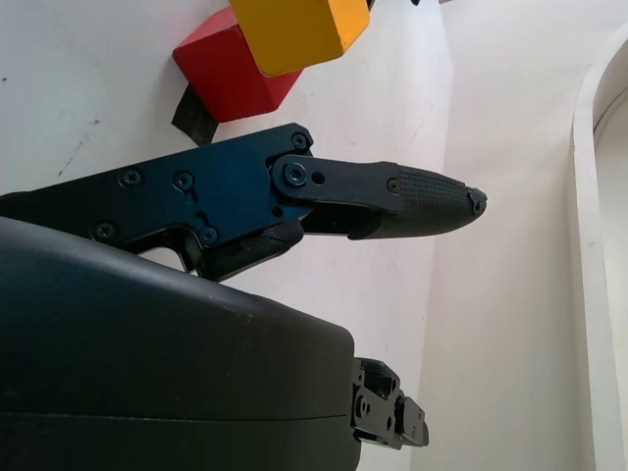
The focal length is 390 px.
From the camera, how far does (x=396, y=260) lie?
51.4cm

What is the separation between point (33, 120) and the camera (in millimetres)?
150

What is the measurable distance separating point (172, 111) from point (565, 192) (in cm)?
77.8

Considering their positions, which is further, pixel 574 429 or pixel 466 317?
pixel 466 317

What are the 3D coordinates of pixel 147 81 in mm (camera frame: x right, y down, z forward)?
(-88, -78, 194)

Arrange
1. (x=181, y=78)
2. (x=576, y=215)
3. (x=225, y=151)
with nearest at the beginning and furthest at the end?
(x=225, y=151) < (x=181, y=78) < (x=576, y=215)

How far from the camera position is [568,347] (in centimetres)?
62.6

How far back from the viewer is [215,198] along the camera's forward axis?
0.087 meters

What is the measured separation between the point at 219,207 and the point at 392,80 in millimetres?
490

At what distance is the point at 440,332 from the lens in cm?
73.1

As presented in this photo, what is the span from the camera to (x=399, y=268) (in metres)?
0.520

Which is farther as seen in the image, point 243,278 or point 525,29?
point 525,29

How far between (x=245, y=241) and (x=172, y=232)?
16 mm

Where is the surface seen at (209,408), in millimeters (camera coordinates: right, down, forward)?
(-19, 28, 63)

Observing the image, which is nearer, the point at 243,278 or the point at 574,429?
the point at 243,278

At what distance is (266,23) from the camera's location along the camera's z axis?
17.6cm

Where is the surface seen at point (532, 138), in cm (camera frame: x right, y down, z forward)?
(45.7, -21.3, 83.3)

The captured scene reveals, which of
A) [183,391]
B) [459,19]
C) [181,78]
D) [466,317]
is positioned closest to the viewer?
[183,391]

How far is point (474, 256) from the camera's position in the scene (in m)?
0.768

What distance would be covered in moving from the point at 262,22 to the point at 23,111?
0.344 ft

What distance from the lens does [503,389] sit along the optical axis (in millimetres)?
642

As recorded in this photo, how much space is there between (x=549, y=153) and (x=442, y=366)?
495mm

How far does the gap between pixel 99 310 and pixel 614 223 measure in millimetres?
890
